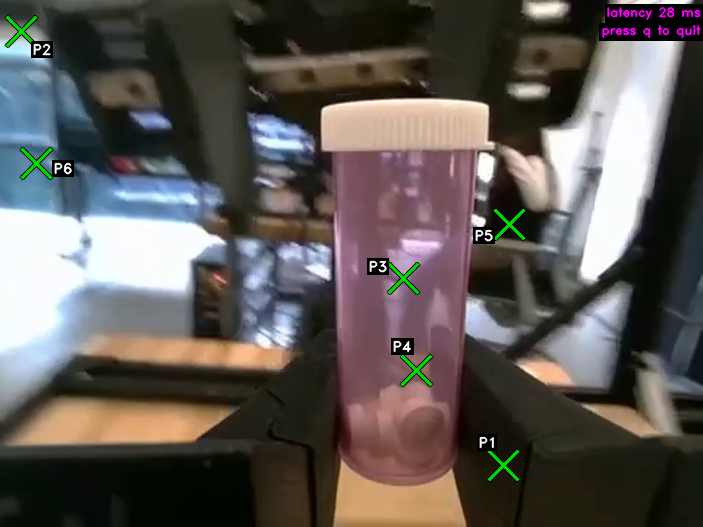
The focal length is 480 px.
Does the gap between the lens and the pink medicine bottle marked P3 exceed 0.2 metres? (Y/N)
N
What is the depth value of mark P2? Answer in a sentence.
From the viewpoint of this photo, mark P2 is 3.85 metres away.
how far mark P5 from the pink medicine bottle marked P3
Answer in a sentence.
Taking depth into account, mark P5 and the pink medicine bottle marked P3 are 2.40 metres apart.
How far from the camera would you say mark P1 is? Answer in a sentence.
The z-distance from the camera to mark P1 is 0.07 metres.
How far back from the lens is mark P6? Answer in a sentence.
In this image, the depth of mark P6 is roughly 3.98 metres.
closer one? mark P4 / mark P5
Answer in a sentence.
Between mark P4 and mark P5, the lens is nearest to mark P4.
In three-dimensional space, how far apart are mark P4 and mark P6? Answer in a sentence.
The distance of mark P4 from mark P6 is about 4.82 metres.
